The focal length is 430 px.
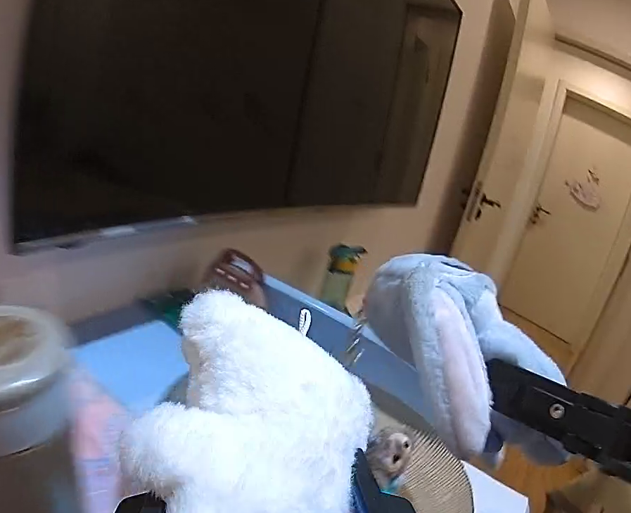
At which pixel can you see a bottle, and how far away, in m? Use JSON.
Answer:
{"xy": [341, 273], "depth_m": 0.941}

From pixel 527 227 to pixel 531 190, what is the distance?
0.38 meters

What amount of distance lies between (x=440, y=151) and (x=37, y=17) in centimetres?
135.7

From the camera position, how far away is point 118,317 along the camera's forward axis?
543 millimetres

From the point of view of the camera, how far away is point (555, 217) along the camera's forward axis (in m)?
3.32

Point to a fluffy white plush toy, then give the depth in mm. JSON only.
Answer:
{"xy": [253, 456], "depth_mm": 84}

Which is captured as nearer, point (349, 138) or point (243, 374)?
point (243, 374)

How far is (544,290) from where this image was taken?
3468 millimetres

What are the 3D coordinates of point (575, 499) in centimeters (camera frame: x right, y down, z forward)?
(94.3, 76.7, 113.0)

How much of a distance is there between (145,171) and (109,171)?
0.04m

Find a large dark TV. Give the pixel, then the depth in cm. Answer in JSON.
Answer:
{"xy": [225, 62], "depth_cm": 43.4}

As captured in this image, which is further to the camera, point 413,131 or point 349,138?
point 413,131

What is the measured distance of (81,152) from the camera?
1.096ft

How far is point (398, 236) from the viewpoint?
4.653 ft

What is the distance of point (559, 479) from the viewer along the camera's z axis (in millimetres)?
1686

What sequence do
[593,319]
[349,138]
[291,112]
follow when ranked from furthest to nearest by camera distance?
[593,319], [349,138], [291,112]

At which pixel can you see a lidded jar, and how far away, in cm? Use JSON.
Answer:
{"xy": [0, 385], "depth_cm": 11.4}

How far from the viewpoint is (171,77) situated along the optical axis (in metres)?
0.39

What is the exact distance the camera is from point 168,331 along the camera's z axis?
54.8 centimetres

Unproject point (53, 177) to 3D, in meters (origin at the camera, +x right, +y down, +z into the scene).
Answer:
(-0.217, -0.078, 0.317)

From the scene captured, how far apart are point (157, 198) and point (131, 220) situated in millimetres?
37

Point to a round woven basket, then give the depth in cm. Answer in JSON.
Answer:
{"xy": [436, 484], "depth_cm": 35.4}
